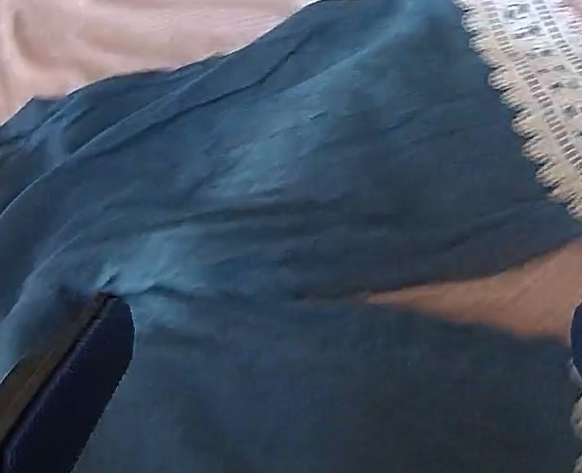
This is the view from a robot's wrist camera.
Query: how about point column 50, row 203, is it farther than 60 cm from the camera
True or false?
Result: false
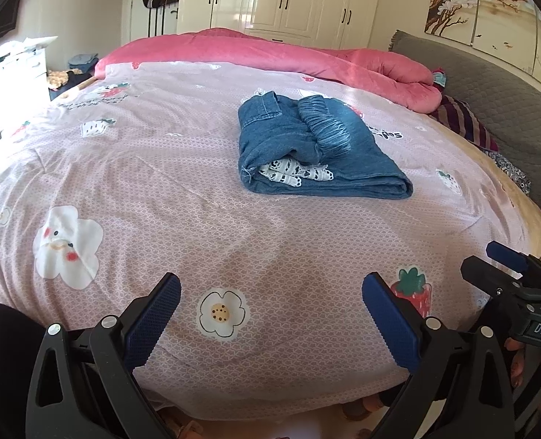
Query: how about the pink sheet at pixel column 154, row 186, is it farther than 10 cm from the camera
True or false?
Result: true
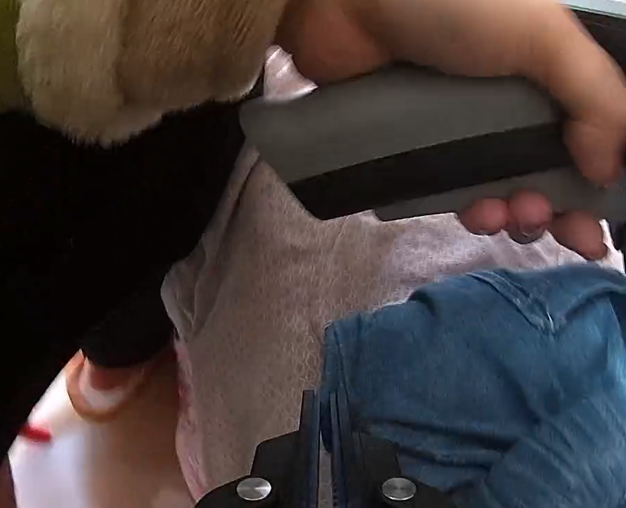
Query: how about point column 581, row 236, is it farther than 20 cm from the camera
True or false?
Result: false
